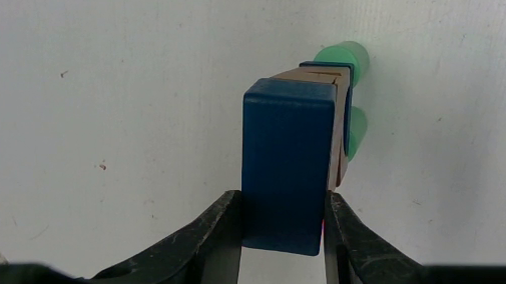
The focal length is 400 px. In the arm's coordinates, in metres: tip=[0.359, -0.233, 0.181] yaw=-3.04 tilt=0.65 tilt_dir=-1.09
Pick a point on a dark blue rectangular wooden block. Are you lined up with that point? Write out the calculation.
Dark blue rectangular wooden block: pixel (285, 164)
Spot straight below the gripper: (283, 202)
Offset right in the picture ~ 0.003 m
Offset up in the picture ~ 0.017 m
Picture right, in the arm's axes = (cos(yaw), sin(yaw)) = (cos(-3.04), sin(-3.04)) = (-0.995, -0.101)
Picture up, in the arm's axes = (-sin(yaw), cos(yaw)) = (0.101, -0.995)
Move = offset right * picture right + offset up * picture up = 0.003 * (-0.995, -0.101) + 0.017 * (0.101, -0.995) = (-0.001, -0.017) m
Target = tip + move = (0.359, -0.233) + (-0.001, -0.017) = (0.358, -0.250) m
Length of the move = sqrt((-0.001)**2 + (-0.017)**2) = 0.017 m
Lined up (within 0.02 m)? 0.017 < 0.02, so yes
